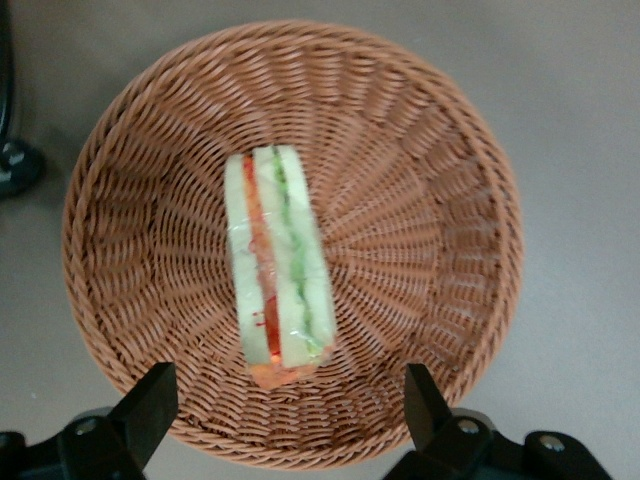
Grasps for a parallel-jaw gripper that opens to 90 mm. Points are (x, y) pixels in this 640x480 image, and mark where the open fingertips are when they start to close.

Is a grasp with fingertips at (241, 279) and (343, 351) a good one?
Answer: No

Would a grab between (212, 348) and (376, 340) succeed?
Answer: Yes

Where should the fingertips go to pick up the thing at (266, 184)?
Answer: [[222, 315], [353, 289]]

